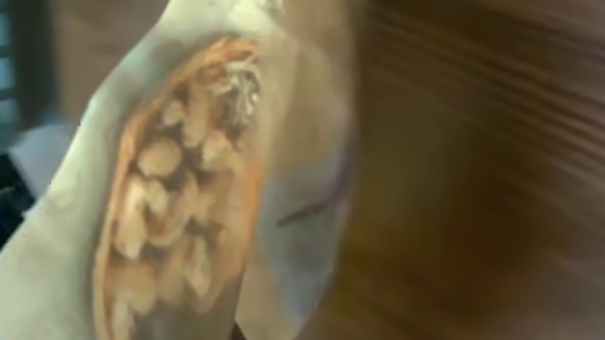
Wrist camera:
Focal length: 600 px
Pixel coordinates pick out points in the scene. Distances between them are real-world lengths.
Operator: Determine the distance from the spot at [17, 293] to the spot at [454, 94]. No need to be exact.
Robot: Measured in 3D, the distance from the spot at [17, 293] to the spot at [454, 94] is 144 mm.
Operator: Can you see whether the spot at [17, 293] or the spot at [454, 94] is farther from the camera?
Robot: Seen from the camera, of the spot at [17, 293] and the spot at [454, 94] the further one is the spot at [454, 94].
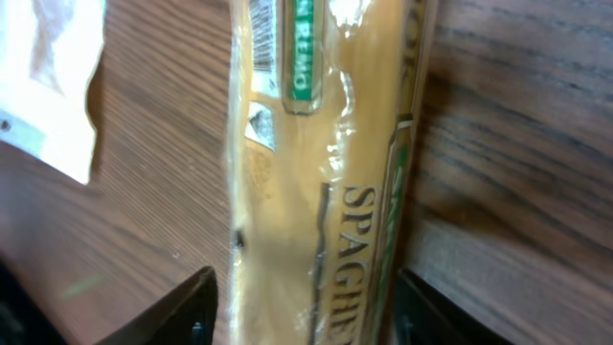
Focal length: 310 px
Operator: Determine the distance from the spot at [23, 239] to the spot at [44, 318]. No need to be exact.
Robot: Measured in 3D, the distance from the spot at [23, 239] to the spot at [44, 318] is 90 mm.
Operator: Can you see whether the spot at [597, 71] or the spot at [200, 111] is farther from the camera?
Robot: Seen from the camera, of the spot at [597, 71] and the spot at [200, 111] the further one is the spot at [200, 111].
